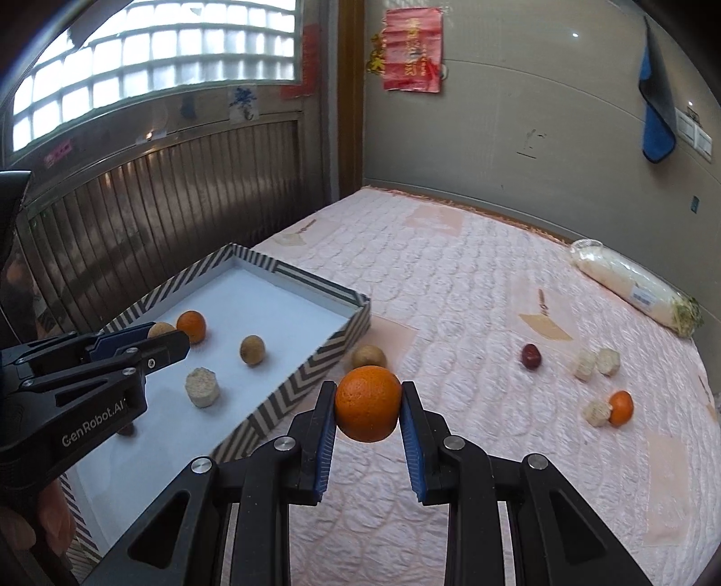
Width of the orange please. Reply in plain English.
The orange has a width of 2.6 cm.
Is the orange or the dark red fruit the nearer one? Reply in plain English.
The nearer to the camera, of the orange and the dark red fruit, is the orange.
Find the distance between the pink quilt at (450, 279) and the camera. Reply in plain English.
From the lens, the pink quilt is about 33.9 cm away.
Could you tell me how far apart the orange at (368, 405) and the pink quilt really are? Reply in plain English.
The real-world distance between the orange and the pink quilt is approximately 27.5 cm.
